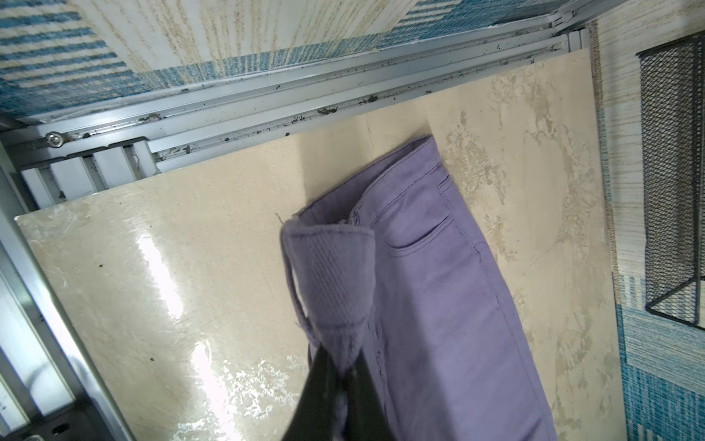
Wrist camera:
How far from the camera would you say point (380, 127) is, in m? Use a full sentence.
Relative to the camera, point (380, 127) sits at a depth of 0.272 meters.
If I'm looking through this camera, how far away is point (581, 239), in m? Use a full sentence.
The camera sees point (581, 239) at a depth of 0.410 meters.
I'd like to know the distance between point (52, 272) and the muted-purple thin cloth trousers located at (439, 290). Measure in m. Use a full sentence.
The estimated distance from the muted-purple thin cloth trousers located at (439, 290) to point (52, 272) is 0.364 meters.
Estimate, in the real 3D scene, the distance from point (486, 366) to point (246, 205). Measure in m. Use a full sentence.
Measured in 3D, the distance from point (486, 366) to point (246, 205) is 0.371 meters.
